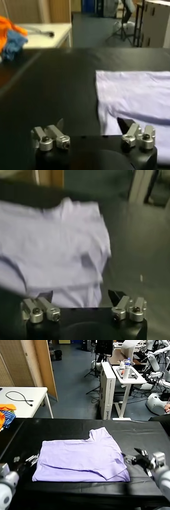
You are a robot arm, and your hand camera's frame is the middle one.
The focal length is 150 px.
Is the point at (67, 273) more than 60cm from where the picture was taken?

No.

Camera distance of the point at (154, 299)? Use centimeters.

27cm.

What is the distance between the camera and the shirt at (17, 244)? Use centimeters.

30cm.

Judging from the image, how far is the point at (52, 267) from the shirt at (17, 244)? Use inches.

4in.

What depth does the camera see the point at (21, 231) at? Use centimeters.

33cm.

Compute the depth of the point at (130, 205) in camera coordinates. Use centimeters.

46cm.

